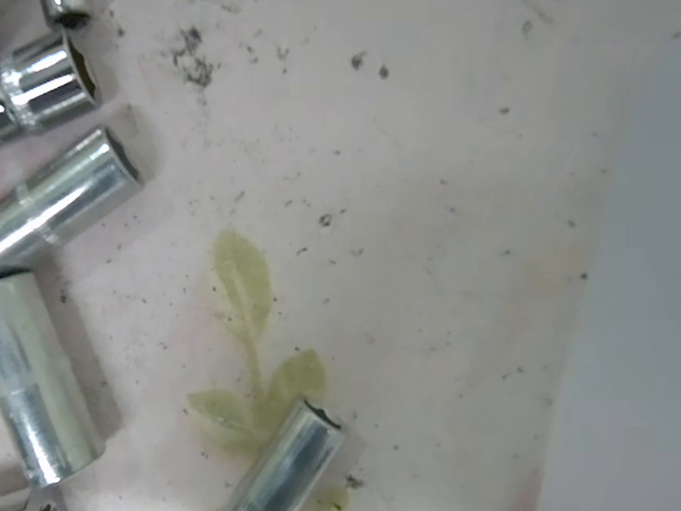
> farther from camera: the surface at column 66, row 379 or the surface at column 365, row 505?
the surface at column 365, row 505
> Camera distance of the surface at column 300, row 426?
about 12.7 centimeters
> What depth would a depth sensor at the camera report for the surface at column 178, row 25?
about 12.8 centimeters
